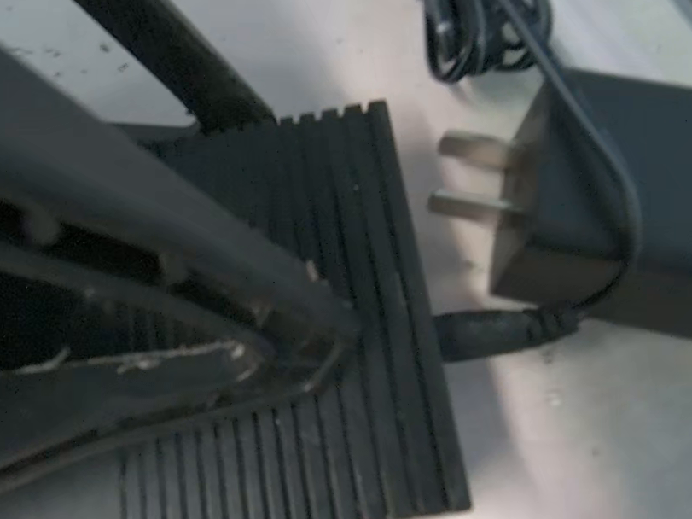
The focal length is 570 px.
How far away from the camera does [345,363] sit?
0.292ft

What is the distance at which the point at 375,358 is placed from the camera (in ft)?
0.295

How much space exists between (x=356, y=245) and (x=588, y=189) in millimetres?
41

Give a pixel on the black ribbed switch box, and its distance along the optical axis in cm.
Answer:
(357, 430), 8.5 cm

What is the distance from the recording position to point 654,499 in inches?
4.37

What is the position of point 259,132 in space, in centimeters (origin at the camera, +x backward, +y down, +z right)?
(-10.6, -2.0, -1.6)

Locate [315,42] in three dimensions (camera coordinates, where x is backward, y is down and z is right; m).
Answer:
(-0.150, -0.048, -0.009)

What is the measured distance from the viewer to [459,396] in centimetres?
11.6

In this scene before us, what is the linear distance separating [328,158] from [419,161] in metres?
0.038

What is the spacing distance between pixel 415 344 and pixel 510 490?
0.124ft

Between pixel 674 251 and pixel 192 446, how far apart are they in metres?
0.082

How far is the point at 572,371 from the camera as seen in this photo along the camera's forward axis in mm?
120

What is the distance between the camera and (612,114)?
4.47 inches

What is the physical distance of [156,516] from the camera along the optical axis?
7.8cm

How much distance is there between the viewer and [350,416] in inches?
3.39
